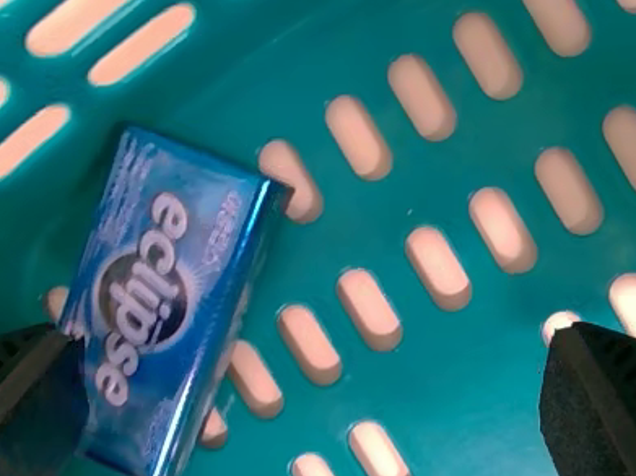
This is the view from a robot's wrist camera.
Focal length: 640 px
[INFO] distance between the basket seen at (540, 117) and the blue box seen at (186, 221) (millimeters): 87
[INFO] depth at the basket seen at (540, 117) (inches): 6.0
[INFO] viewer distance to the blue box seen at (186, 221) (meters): 0.142
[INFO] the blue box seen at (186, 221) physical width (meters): 0.039
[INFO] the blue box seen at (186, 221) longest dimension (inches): 3.0
